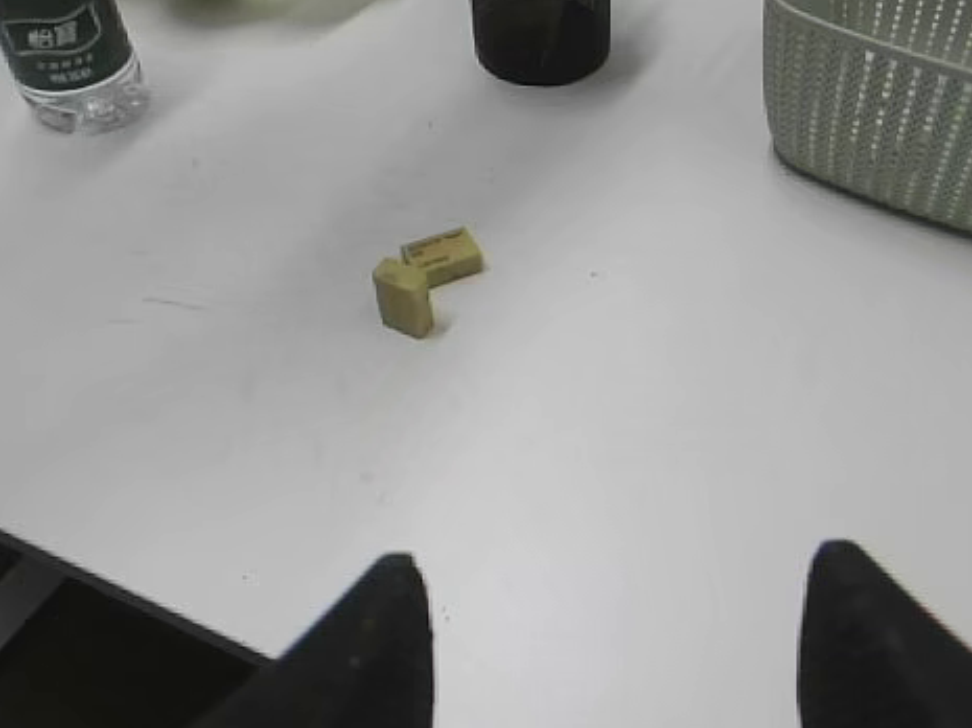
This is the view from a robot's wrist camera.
Q1. When packing items in order from the camera's right side to its left side, would the gripper be packed before the yellow eraser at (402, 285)?
A1. yes

Q2. Would telling the robot to swing its gripper leftward in the camera frame send it toward it or away from it, with respect to the yellow eraser?
A2. toward it

